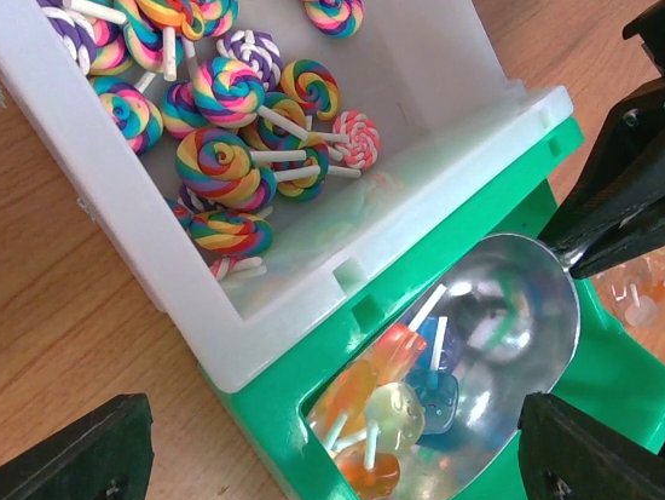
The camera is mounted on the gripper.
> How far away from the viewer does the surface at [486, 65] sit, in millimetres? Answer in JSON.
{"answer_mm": 190}
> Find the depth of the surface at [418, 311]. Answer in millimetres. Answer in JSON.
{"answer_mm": 164}
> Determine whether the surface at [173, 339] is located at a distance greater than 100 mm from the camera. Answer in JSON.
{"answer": true}
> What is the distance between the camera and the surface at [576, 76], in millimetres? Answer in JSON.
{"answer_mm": 300}
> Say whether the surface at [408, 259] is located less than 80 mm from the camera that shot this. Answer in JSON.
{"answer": false}
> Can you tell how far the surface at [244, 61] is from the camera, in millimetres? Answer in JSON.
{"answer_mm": 174}
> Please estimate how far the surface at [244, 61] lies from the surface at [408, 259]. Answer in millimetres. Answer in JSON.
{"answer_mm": 105}
